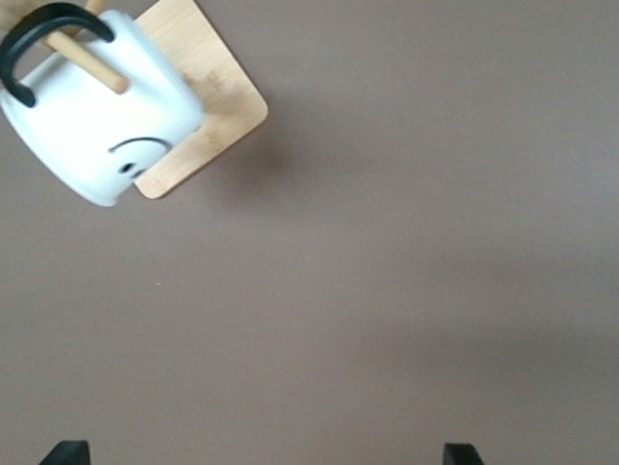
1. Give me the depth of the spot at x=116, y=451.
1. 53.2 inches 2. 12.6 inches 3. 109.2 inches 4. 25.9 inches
4
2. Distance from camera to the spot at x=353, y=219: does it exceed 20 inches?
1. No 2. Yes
2
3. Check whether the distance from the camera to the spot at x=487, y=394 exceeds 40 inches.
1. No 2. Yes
1
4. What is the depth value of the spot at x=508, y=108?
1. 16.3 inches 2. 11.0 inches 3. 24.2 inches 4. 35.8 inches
3
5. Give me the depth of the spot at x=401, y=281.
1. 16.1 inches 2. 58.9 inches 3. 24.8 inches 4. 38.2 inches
3
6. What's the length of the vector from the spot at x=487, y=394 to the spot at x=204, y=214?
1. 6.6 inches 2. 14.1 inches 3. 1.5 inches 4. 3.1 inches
2
